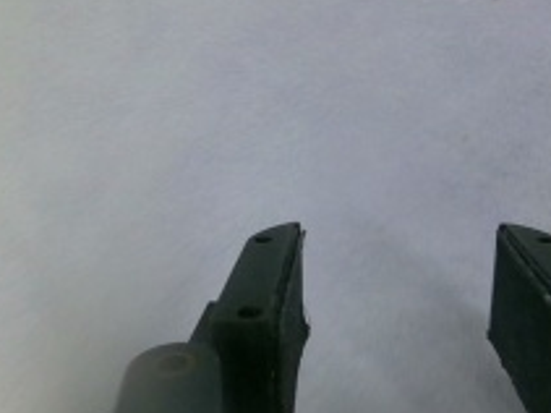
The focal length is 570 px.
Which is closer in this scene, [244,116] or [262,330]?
[262,330]

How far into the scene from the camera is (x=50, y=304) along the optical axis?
0.591 feet

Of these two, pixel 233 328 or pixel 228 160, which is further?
pixel 228 160

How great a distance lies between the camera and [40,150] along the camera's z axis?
0.716 ft

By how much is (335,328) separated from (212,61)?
0.117 metres

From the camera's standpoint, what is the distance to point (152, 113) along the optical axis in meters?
0.210

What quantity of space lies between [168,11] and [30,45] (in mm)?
63

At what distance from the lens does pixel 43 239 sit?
0.195 m

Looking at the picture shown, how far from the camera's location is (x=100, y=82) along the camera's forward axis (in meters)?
0.228

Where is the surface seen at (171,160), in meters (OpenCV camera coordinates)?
(-0.034, -0.015, 0.195)

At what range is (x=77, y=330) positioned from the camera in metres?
0.173

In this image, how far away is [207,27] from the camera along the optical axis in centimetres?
22.6

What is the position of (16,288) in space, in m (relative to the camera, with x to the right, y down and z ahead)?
(-0.080, 0.026, 0.188)

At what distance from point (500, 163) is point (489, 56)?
41 millimetres

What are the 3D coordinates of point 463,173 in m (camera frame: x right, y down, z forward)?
(0.054, -0.009, 0.157)

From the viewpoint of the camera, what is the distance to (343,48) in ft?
0.647

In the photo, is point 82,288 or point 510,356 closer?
point 510,356

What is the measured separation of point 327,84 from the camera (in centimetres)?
19.1

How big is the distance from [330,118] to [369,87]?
17 mm

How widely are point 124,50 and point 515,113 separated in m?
0.152

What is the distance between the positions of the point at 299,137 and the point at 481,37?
2.67 inches
